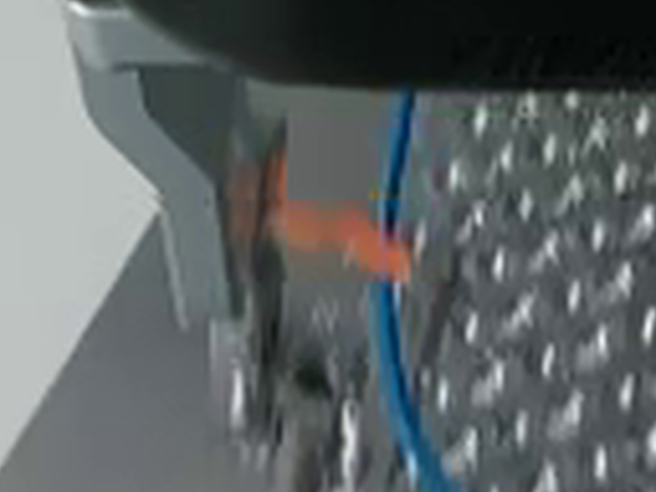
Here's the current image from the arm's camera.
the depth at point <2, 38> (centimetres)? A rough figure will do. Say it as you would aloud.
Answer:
Forty-three centimetres.
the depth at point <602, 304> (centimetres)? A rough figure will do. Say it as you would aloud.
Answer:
Thirty-nine centimetres.
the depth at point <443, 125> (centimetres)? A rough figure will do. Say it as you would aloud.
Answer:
Forty-one centimetres.
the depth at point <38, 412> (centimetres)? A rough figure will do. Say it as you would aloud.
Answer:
Thirty-six centimetres.
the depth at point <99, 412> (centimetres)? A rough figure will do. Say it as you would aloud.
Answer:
Thirty-six centimetres.
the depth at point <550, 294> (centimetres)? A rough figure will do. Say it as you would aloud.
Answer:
Thirty-nine centimetres.
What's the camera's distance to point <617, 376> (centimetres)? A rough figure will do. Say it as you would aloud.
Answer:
Thirty-eight centimetres.
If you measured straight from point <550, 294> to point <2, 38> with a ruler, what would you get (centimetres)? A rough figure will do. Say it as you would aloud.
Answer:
Sixteen centimetres.
